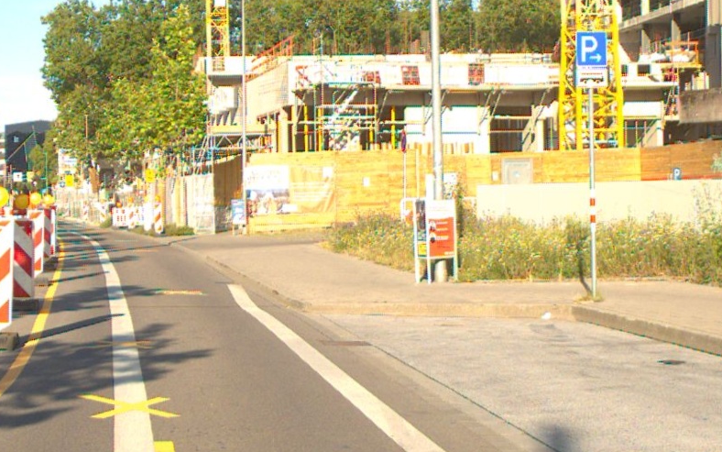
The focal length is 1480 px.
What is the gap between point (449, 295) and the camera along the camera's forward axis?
65.7 ft

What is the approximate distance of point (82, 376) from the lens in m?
12.5

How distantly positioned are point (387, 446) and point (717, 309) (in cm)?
788

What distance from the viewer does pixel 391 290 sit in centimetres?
2138

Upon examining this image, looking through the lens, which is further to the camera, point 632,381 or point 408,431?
point 632,381

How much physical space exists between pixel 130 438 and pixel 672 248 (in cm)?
1403

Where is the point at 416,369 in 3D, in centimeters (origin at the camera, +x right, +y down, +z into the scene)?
(49, 122, 1337)

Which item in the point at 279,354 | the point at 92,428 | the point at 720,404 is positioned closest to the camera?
the point at 92,428

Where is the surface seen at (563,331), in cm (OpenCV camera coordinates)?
(218, 109, 1622)

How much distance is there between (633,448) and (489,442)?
0.90 meters

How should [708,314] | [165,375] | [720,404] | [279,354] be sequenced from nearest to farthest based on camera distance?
[720,404] < [165,375] < [279,354] < [708,314]

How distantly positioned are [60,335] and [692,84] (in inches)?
2587

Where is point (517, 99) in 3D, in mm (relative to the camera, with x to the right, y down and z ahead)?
(7933, -6128, 75707)

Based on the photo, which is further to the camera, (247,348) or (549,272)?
(549,272)

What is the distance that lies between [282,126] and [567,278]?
51.3 m

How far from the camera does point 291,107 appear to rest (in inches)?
2795

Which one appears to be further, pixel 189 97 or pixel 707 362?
pixel 189 97

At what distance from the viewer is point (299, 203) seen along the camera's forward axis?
54201 millimetres

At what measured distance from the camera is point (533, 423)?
10.2m

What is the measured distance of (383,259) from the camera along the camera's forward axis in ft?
97.7

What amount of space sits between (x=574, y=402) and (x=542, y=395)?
45 cm

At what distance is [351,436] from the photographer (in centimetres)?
961

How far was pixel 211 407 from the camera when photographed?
10.8 m
